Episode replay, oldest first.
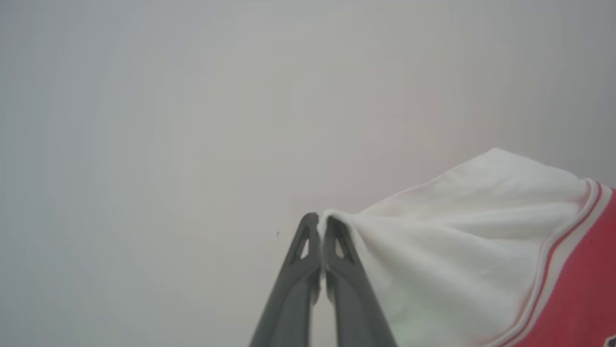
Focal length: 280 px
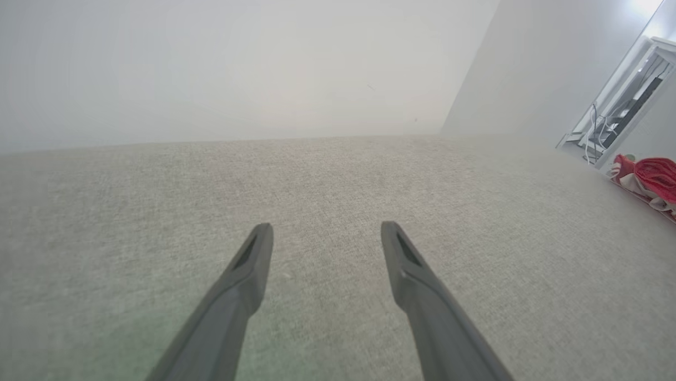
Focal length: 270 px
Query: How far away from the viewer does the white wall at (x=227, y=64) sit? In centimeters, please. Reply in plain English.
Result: I'd estimate 34.9 cm.
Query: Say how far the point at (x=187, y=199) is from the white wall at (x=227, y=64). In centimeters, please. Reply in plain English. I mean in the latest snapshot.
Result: roughly 23.4 cm
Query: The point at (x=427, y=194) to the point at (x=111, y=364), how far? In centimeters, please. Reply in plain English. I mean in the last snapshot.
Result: Just about 22.9 cm.
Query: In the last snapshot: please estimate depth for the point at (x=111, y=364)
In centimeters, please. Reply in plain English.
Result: It's about 11.1 cm away.
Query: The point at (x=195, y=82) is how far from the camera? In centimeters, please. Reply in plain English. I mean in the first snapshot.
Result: The depth is 32.4 cm.
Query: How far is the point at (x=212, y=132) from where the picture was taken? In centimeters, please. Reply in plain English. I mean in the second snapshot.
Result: The point at (x=212, y=132) sits about 39.1 cm away.
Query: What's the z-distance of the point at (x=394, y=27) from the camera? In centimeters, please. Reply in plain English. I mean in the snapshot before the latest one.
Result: The point at (x=394, y=27) sits about 33.0 cm away.
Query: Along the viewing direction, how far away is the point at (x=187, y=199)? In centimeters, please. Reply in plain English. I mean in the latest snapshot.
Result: Roughly 19.5 cm from the viewpoint.
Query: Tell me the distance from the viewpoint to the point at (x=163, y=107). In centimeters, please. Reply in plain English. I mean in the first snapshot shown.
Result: The camera is 32.2 cm from the point at (x=163, y=107).
